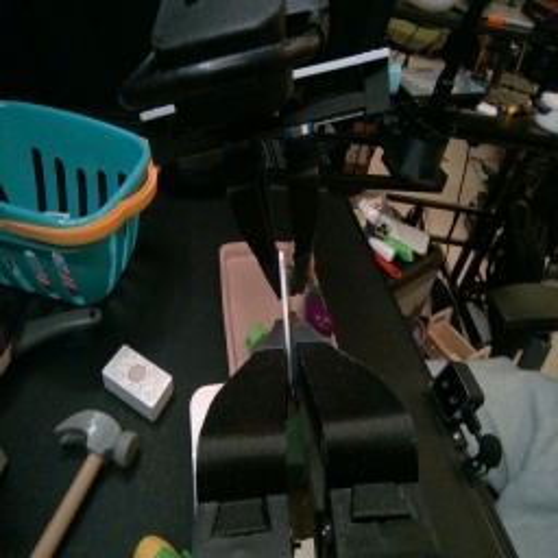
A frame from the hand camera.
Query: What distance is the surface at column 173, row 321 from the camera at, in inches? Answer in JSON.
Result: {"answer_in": 18}
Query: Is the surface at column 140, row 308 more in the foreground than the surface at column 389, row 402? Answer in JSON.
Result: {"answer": false}
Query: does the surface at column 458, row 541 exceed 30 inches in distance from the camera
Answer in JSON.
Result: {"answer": false}
